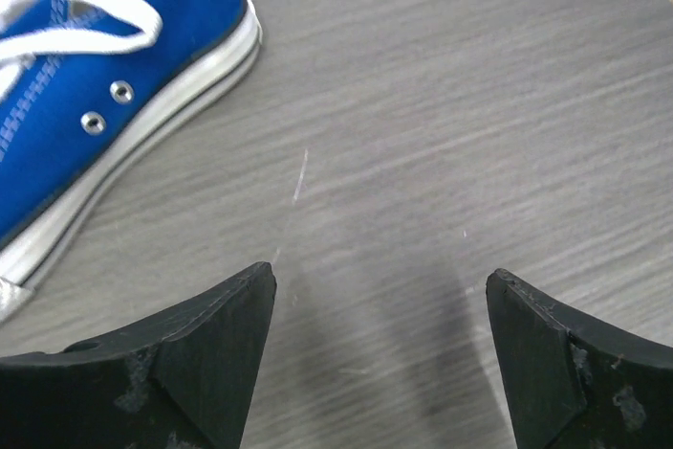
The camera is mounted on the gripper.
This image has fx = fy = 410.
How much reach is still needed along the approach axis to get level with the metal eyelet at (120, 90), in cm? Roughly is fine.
Roughly 7 cm

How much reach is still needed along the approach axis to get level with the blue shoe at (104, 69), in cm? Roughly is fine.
Roughly 7 cm

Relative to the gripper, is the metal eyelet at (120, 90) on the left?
Yes

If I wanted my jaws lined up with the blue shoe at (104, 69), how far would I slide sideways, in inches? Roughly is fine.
Left: 4 in

